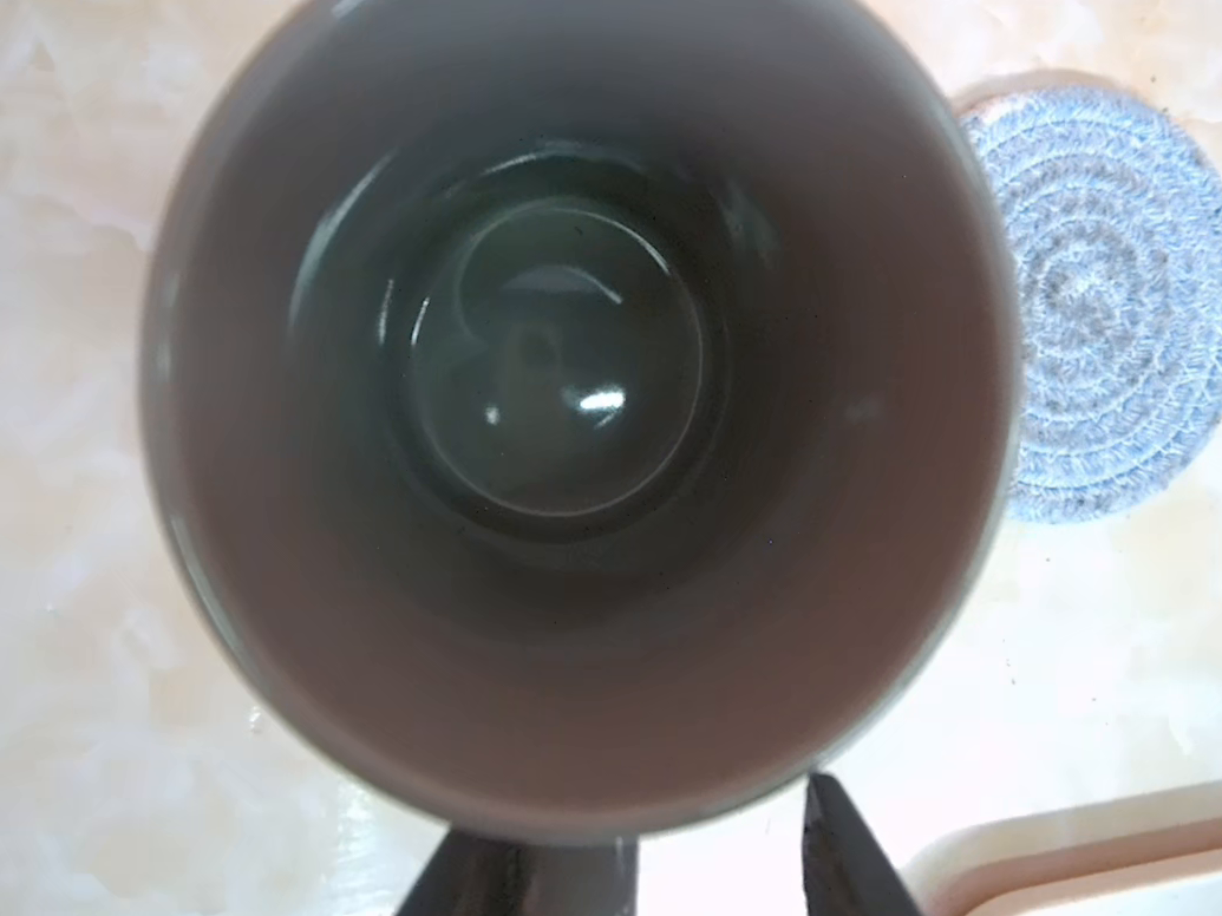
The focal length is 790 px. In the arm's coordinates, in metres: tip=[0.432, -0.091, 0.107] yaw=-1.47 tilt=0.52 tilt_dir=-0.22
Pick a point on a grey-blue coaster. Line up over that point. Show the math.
Grey-blue coaster: at (1115, 198)
Where the gripper would land: (595, 596)
Offset right in the image ~ 0.134 m
Offset up in the image ~ 0.091 m
Image right, in the arm's axes = (cos(yaw), sin(yaw)) = (cos(-1.47), sin(-1.47)) = (0.101, -0.995)
Image up, in the arm's axes = (-sin(yaw), cos(yaw)) = (0.995, 0.101)
Move = offset right * image right + offset up * image up = 0.134 * (0.101, -0.995) + 0.091 * (0.995, 0.101) = (0.104, -0.124) m
New position = tip + move = (0.432, -0.091) + (0.104, -0.124) = (0.536, -0.215) m
Length of the move = sqrt(0.104**2 + (-0.124)**2) = 0.162 m
Already lined up (within 0.02 m)? 0.162 >= 0.02, so no
